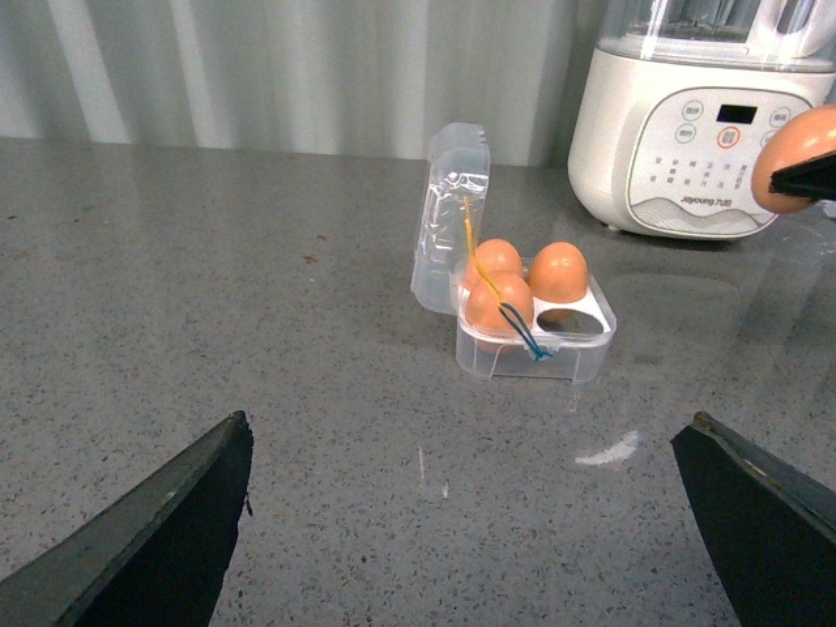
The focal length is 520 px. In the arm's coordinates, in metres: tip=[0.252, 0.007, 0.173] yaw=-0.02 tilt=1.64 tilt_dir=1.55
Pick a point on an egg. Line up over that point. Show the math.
Egg: at (558, 274)
Going straight down, the gripper lands: below the image
Offset right in the image ≈ 0.089 m
Offset up in the image ≈ 0.244 m
Image right, in the arm's axes = (cos(yaw), sin(yaw)) = (cos(-0.02), sin(-0.02)) = (1.000, -0.020)
Image up, in the arm's axes = (-sin(yaw), cos(yaw)) = (0.020, 1.000)
Move = offset right · image right + offset up · image up = 0.089 · (1.000, -0.020) + 0.244 · (0.020, 1.000) = (0.094, 0.242) m
New position = tip + move = (0.252, 0.007) + (0.094, 0.242) = (0.346, 0.249) m
Length of the move = √(0.094² + 0.242²) = 0.260 m
Lined up before the move (within 0.02 m)? 0.260 ≥ 0.02, so no
